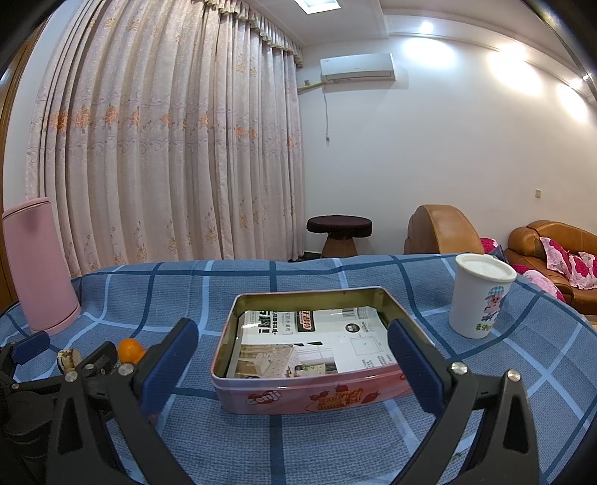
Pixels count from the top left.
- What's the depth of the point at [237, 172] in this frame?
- 1583 mm
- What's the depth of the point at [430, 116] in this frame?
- 1706 mm
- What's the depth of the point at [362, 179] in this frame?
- 2284 mm
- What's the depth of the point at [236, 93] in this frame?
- 1377 mm
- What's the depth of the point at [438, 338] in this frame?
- 239 mm
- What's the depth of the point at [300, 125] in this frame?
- 2257 mm
